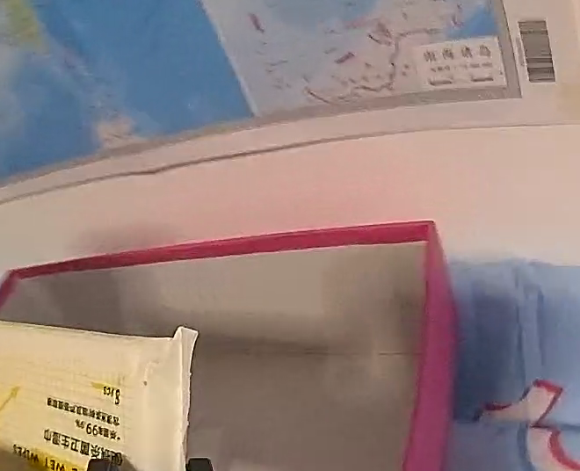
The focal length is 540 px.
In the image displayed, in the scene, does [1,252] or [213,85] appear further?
[1,252]

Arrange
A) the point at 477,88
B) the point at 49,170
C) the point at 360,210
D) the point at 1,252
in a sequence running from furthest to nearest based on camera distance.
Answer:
the point at 1,252, the point at 49,170, the point at 360,210, the point at 477,88

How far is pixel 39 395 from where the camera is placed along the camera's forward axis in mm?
126

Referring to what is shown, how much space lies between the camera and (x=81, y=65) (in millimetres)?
282

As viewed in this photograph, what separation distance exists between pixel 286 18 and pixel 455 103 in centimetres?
8.4

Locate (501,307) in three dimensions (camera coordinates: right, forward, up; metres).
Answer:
(0.110, 0.262, -0.032)

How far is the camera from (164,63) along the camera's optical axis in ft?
0.884

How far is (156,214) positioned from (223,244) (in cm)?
8.8

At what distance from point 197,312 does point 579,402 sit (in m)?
0.230

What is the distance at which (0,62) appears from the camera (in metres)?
0.294

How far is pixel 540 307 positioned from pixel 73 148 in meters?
0.288

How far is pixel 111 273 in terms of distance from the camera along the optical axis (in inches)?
12.43

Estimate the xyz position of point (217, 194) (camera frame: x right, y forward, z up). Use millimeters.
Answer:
(-42, 319, 24)

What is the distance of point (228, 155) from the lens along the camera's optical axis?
298mm

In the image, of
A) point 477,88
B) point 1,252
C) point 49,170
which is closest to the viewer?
point 477,88

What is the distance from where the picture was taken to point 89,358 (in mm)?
119

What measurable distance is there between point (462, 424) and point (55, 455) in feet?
0.708

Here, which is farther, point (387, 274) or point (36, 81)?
point (36, 81)

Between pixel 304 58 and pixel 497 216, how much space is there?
0.397ft

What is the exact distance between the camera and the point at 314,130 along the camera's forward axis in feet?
0.891

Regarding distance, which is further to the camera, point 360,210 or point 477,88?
point 360,210

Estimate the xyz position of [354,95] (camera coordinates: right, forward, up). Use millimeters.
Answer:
(33, 252, 67)

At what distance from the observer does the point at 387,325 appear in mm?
284
